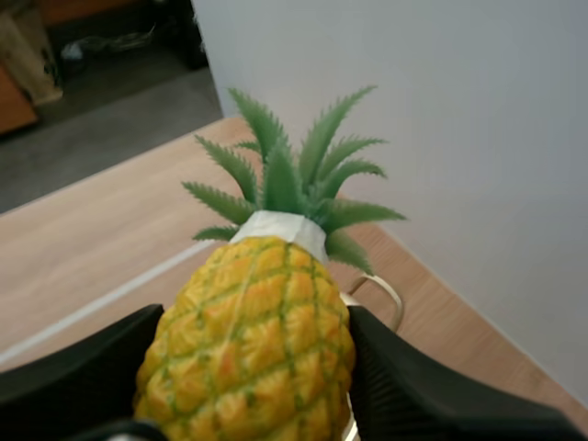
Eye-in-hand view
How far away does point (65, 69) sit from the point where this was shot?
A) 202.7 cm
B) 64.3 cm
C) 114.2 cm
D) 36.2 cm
A) 202.7 cm
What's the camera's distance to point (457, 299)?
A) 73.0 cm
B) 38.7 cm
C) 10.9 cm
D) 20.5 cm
B) 38.7 cm
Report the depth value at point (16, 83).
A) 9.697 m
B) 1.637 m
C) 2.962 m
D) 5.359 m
B) 1.637 m
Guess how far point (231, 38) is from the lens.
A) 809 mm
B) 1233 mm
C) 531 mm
C) 531 mm
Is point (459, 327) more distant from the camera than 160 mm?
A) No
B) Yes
B) Yes
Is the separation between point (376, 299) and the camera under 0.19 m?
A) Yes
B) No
B) No
